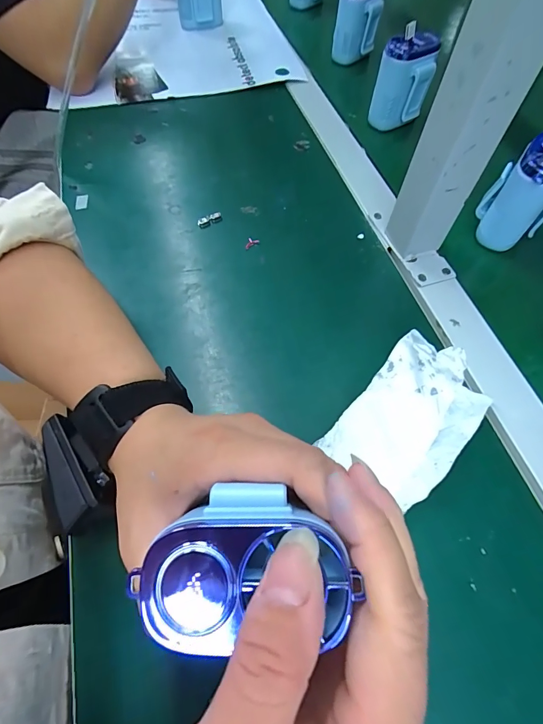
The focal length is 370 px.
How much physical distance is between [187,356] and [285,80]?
0.437m

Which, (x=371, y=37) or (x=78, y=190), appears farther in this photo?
(x=371, y=37)

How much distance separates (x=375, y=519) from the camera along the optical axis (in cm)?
12.1

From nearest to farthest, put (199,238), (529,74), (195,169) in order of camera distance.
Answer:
(529,74) → (199,238) → (195,169)

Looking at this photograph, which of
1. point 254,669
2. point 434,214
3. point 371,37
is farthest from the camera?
point 371,37

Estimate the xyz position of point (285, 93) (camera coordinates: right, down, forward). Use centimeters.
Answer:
(1.9, -36.3, 49.5)

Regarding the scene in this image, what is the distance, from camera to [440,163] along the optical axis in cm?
26.9

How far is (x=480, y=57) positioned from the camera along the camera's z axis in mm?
217

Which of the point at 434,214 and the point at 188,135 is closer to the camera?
the point at 434,214

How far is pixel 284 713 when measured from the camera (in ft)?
0.307

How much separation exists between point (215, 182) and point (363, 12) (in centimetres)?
32.5

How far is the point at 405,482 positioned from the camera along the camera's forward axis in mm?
249

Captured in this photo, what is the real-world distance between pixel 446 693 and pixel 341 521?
6.46 inches

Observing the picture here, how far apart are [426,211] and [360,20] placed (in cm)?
37.3

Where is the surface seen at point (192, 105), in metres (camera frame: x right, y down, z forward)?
(-0.104, -0.337, 0.480)

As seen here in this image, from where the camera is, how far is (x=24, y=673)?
171 mm

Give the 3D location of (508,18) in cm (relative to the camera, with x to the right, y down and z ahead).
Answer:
(12.5, -18.2, 19.6)

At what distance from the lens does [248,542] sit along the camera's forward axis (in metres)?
0.121

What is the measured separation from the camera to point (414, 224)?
0.317 metres

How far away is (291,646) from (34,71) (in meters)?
0.637

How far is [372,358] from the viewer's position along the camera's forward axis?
29.9 cm

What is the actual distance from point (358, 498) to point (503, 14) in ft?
0.852

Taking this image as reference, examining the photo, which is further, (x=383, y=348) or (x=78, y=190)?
(x=78, y=190)
